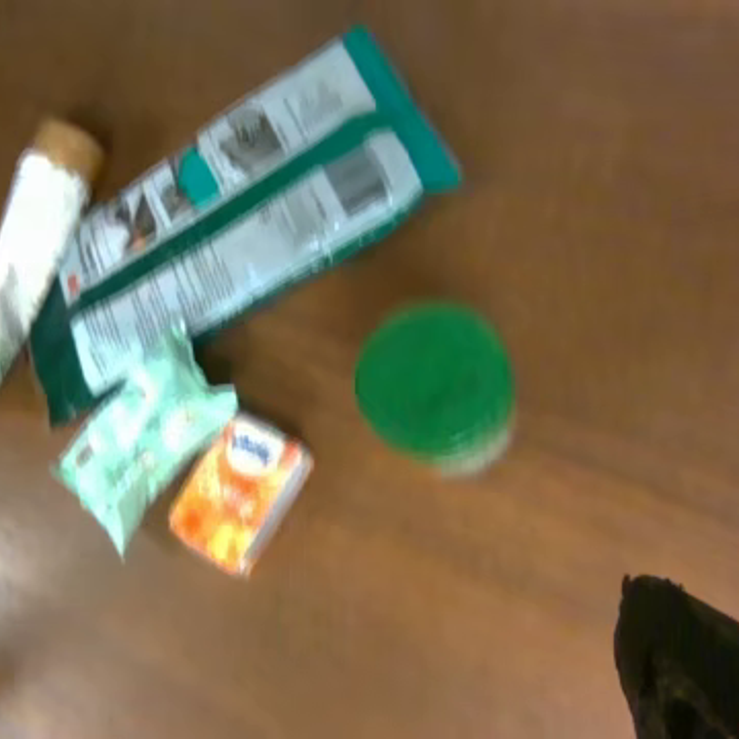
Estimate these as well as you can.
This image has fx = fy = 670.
Is the small crinkly green packet at (165, 413) less than 200 millimetres away from the gripper tips or not?
nope
which direction should the robot hand go, and how much, to face the barcode straight on
In millimeters, please.
47 millimetres right and 8 millimetres up
hmm, the small orange tissue pack... left of my hand or right?
left
how far in front of the tool tip is the barcode, along the approach
In millimeters, please.
~330 millimetres
Moving forward 400 millimetres along where it's aimed, does the hand stay short of the small orange tissue pack?
nope
